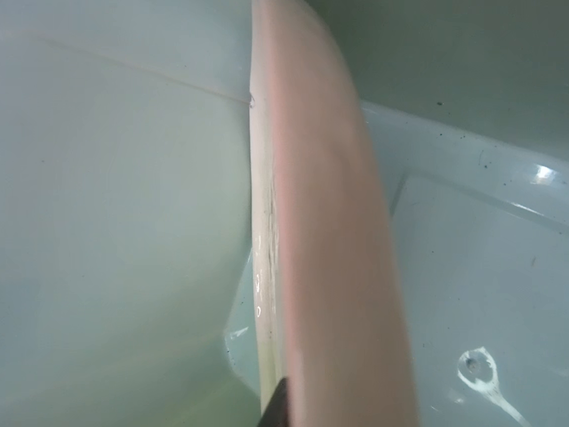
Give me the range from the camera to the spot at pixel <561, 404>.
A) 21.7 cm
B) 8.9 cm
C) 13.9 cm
C) 13.9 cm
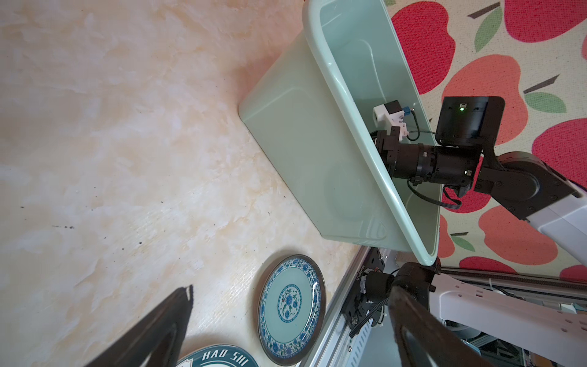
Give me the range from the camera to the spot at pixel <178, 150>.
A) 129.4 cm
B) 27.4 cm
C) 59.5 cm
B) 27.4 cm
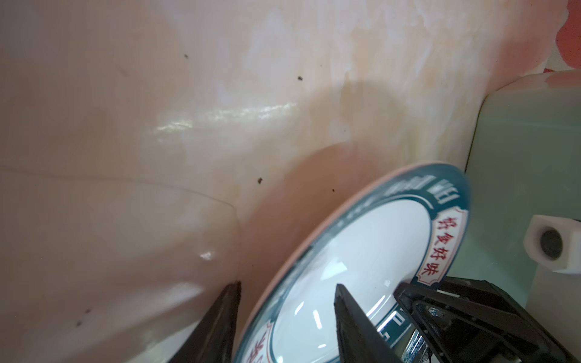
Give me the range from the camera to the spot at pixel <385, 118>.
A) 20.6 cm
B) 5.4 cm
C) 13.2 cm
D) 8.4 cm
C) 13.2 cm
